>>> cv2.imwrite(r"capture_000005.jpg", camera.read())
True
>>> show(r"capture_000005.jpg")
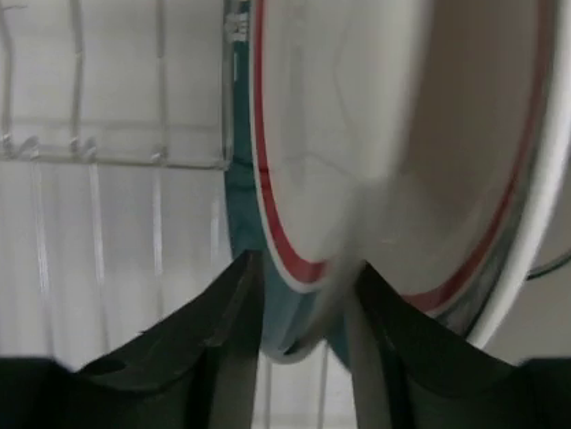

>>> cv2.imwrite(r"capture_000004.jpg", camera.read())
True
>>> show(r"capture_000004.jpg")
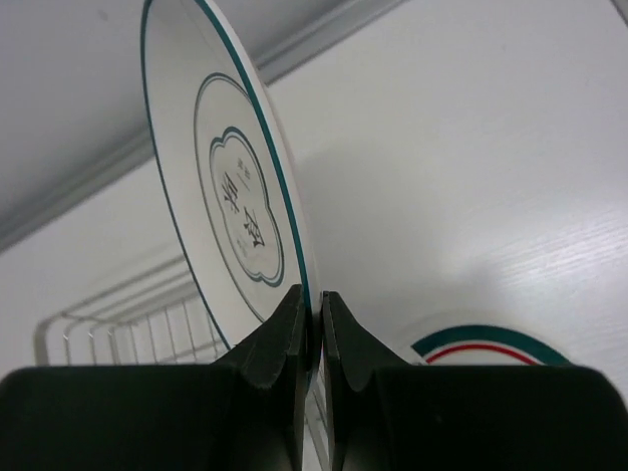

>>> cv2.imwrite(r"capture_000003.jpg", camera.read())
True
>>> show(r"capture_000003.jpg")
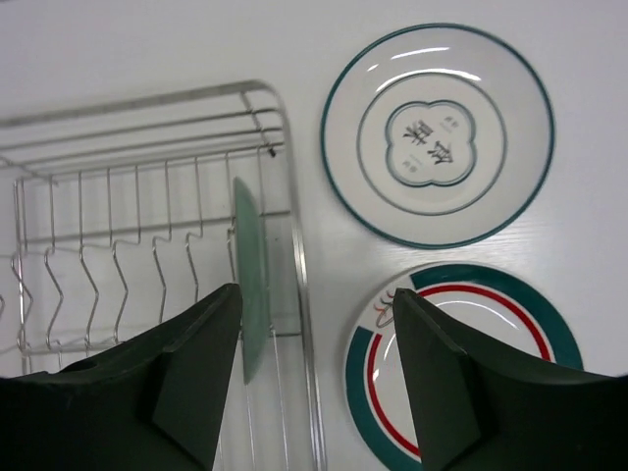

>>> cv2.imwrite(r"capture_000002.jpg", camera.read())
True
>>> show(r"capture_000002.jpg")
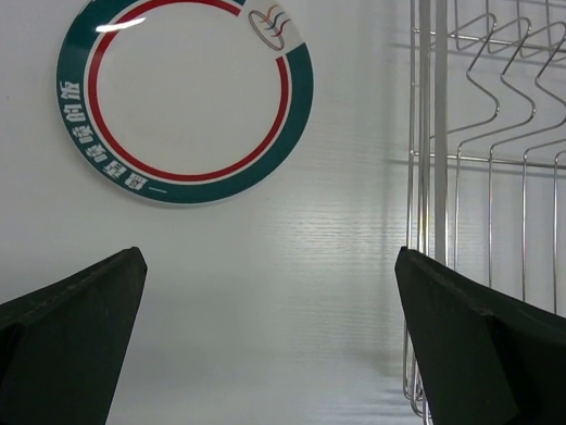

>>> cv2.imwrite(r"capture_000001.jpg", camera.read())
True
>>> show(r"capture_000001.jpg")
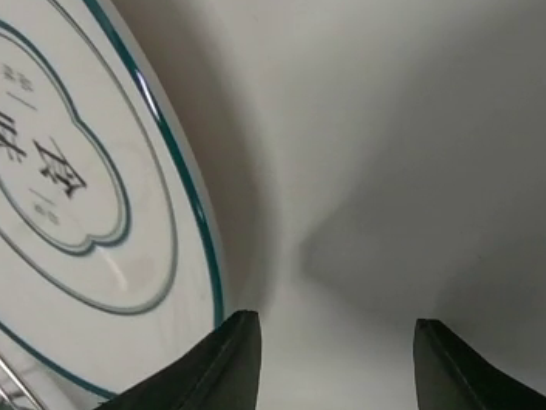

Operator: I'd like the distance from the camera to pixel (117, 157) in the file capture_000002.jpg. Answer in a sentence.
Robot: The camera is 12.9 in from pixel (117, 157) in the file capture_000002.jpg.
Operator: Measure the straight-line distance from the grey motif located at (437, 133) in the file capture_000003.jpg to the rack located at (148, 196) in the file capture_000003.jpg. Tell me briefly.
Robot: 11.3 in
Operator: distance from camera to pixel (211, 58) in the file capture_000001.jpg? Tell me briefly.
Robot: Somewhere near 5.8 in.
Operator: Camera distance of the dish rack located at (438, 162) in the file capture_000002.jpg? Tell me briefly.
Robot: Approximately 14.6 in.
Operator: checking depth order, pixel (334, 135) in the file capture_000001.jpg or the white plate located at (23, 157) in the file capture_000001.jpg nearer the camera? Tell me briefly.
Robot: Pixel (334, 135) in the file capture_000001.jpg.
